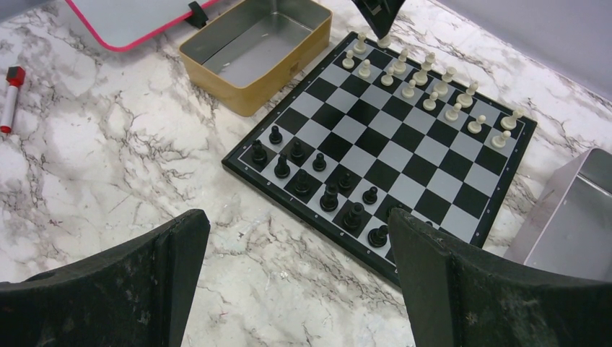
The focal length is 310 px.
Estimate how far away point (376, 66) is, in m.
0.434
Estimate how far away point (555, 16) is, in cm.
43.8
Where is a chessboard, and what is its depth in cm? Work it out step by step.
Pixel: (356, 152)
Edge pixels: (294, 88), (493, 221)
Apparent size = √((493 − 294)² + (221 − 88)²) = 239 px
Physical size ≈ 28.1 cm
Distance from the camera = focal length × physical size ÷ apparent size = 310 × 28.1 ÷ 239 = 36.4 cm
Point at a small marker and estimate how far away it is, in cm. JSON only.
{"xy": [16, 75], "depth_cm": 41.1}
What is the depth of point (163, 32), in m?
0.476
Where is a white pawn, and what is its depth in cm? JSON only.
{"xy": [475, 126], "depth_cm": 38.2}
